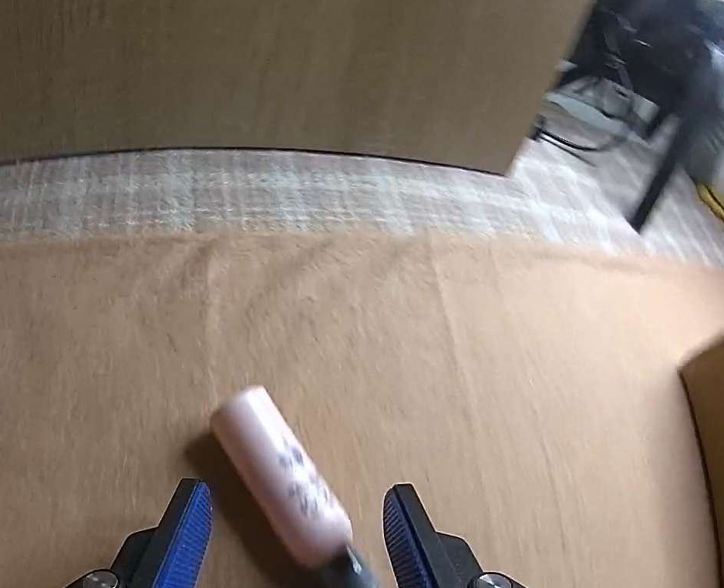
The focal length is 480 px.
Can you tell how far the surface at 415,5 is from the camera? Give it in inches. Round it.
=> 7 inches
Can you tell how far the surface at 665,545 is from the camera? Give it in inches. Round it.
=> 7 inches
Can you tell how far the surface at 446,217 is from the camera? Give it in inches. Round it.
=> 9 inches
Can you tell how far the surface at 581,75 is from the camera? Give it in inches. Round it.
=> 12 inches
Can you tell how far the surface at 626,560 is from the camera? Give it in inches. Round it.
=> 6 inches
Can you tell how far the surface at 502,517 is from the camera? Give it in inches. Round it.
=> 6 inches
